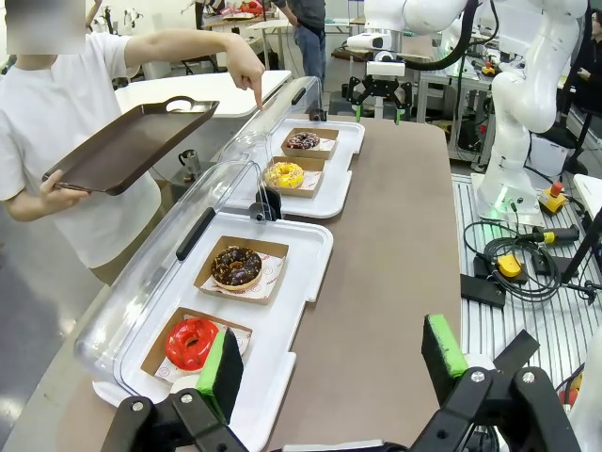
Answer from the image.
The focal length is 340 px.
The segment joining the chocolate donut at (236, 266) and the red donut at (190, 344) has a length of 17 cm.
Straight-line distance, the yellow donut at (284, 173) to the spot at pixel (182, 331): 47 cm.
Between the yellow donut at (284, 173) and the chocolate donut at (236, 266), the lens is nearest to the chocolate donut.
